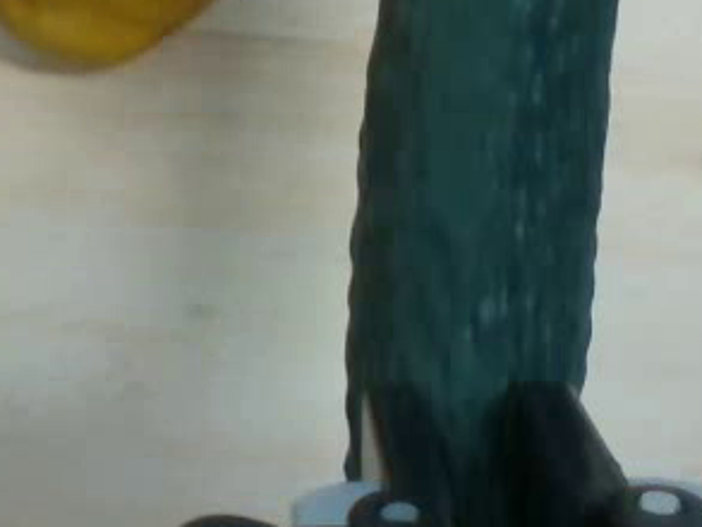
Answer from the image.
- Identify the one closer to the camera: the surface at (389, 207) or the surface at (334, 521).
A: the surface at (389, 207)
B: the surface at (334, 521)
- B
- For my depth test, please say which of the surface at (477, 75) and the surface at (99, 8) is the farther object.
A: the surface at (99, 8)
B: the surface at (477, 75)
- A
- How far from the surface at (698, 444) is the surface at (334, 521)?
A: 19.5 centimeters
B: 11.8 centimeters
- A
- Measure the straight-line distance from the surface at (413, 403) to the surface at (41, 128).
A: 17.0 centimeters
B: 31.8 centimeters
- A
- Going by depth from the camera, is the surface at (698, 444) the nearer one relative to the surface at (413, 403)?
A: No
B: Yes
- A
